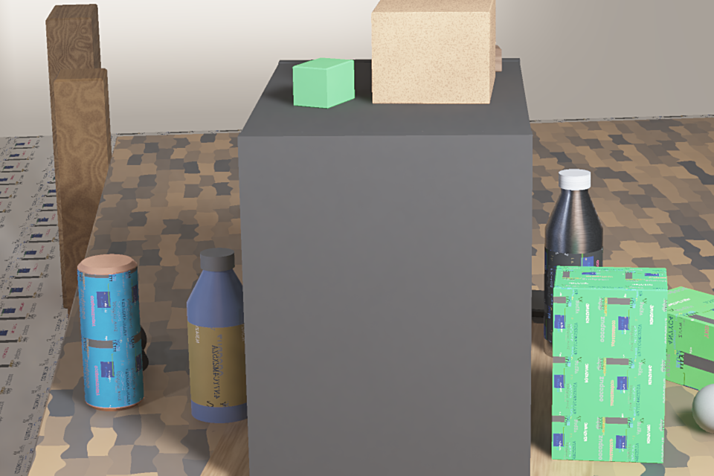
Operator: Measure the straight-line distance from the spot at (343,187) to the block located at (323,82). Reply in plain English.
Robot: Looks like 0.12 meters.
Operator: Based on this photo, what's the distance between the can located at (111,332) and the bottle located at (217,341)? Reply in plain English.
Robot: Approximately 0.10 meters.
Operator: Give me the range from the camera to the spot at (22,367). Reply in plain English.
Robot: Roughly 3.94 meters.
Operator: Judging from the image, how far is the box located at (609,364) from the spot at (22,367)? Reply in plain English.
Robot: 2.59 meters or so.
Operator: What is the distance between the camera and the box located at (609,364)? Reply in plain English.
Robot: Roughly 1.51 meters.
